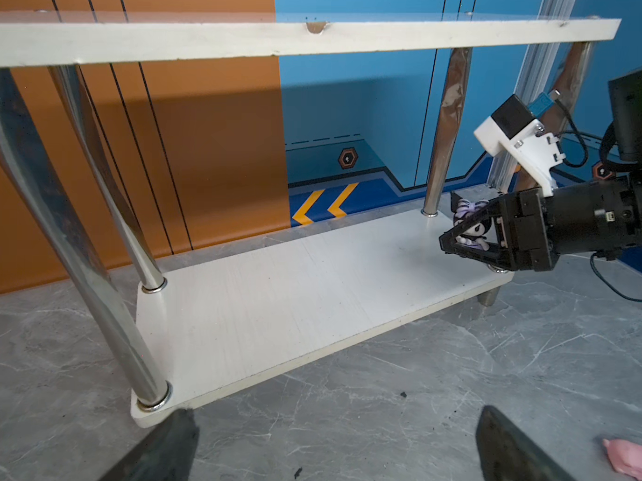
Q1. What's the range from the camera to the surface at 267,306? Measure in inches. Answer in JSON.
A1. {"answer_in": 15.7}

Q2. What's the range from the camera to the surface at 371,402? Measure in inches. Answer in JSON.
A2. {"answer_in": 14.4}

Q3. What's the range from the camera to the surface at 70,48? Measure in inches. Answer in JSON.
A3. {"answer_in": 6.0}

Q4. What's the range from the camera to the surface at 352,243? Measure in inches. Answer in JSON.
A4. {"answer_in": 19.7}

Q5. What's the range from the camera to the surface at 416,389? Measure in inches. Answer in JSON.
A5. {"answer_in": 14.8}

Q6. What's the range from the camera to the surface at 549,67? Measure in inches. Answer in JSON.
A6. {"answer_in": 26.9}

